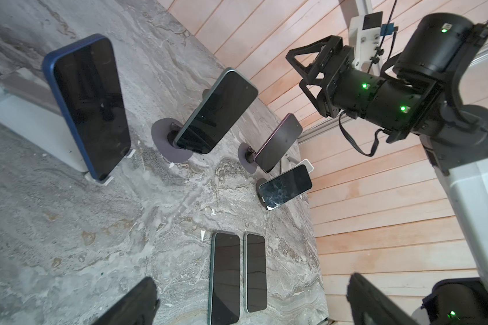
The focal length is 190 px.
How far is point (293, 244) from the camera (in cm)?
62.1
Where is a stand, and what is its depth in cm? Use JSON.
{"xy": [165, 129], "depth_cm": 36.4}
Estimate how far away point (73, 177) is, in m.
0.24
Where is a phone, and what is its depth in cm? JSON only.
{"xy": [80, 72], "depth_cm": 17.0}
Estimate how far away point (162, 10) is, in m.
0.45
